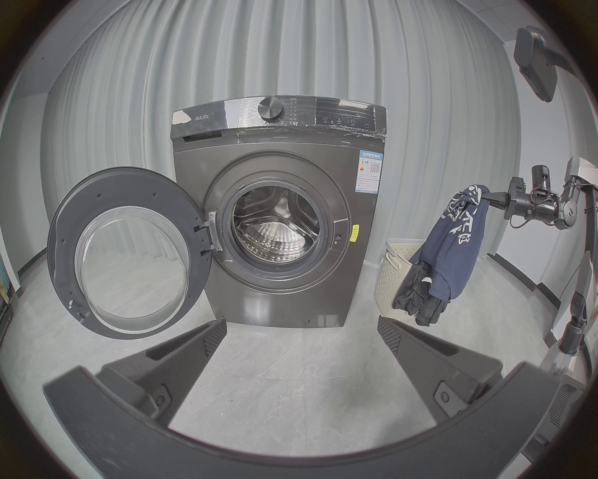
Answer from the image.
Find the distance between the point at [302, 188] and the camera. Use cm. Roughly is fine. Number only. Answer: 41
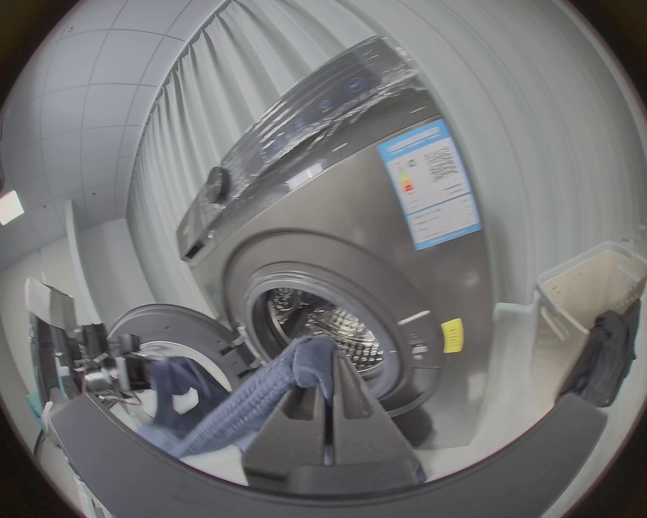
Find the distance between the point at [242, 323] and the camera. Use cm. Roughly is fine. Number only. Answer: 38
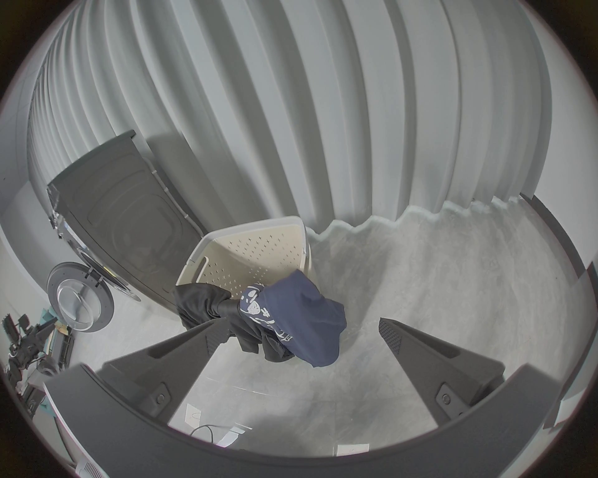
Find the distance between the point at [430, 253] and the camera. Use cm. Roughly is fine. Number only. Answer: 60
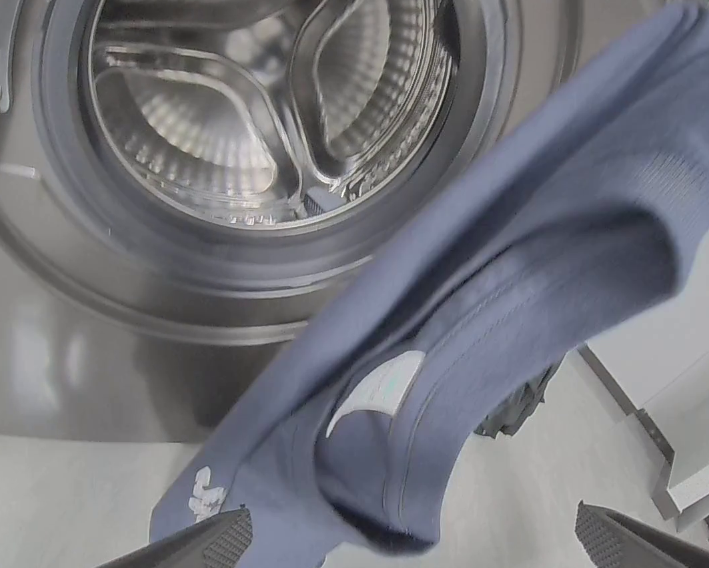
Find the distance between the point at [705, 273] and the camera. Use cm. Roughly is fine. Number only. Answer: 149
